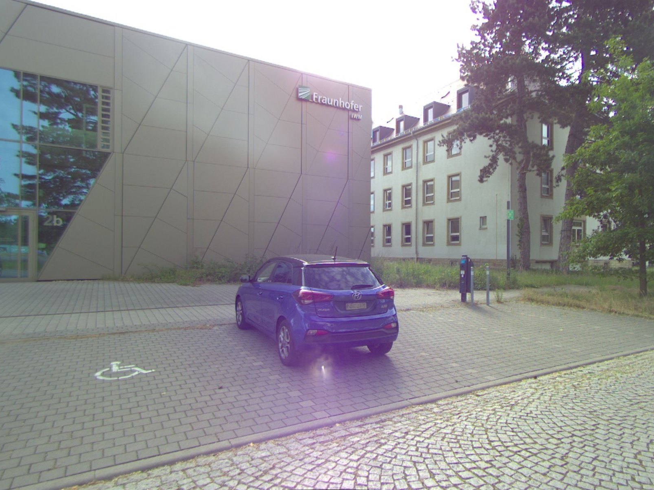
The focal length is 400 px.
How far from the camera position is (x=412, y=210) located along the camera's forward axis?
36.7m

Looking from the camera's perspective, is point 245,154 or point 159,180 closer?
point 159,180

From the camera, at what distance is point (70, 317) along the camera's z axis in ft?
27.5

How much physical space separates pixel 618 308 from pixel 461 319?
5149 millimetres

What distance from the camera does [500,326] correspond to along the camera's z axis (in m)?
8.27

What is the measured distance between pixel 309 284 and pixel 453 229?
35185 millimetres

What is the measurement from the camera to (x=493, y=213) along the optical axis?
95.1ft

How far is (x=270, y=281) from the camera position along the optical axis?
6.29 m

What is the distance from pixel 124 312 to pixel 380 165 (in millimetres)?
34951

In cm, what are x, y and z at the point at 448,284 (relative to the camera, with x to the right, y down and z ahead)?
(483, 153, 1587)

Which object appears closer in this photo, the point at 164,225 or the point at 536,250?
the point at 164,225

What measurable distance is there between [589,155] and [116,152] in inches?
676

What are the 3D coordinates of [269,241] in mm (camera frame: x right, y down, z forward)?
(-2756, -171, 19387)

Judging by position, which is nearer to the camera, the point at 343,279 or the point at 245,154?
the point at 343,279

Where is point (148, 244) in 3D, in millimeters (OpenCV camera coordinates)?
(-7363, -5, 16843)

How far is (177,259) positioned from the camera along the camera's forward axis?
17.4 metres

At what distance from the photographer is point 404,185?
42534 millimetres

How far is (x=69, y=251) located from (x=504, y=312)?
50.3 ft

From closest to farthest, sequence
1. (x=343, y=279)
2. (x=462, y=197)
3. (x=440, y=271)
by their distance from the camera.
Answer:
(x=343, y=279) → (x=440, y=271) → (x=462, y=197)

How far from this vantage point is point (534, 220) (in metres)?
29.3

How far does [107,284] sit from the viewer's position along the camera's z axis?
13.4 m

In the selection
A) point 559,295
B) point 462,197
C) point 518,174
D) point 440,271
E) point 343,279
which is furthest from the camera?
point 462,197

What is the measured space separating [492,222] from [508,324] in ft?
72.7
